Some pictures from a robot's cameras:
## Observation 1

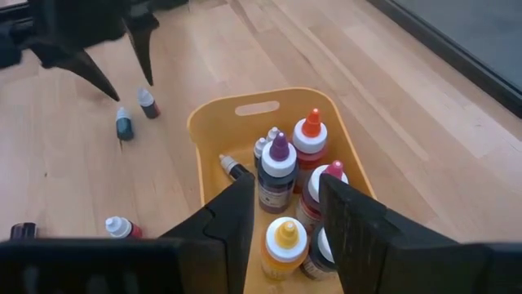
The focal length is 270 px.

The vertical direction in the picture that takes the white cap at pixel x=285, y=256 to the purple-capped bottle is up.
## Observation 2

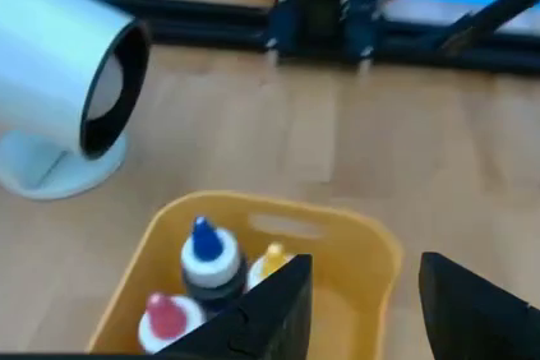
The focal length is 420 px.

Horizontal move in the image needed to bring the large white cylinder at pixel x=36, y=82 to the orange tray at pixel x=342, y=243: right.
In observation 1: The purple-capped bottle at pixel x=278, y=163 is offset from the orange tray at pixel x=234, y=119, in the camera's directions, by 4.1 centimetres to the right, 4.1 centimetres down and 7.7 centimetres back.
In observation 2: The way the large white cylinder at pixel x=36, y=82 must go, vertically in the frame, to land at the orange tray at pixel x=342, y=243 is down.
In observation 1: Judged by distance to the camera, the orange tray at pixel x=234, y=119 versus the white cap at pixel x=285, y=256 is farther.
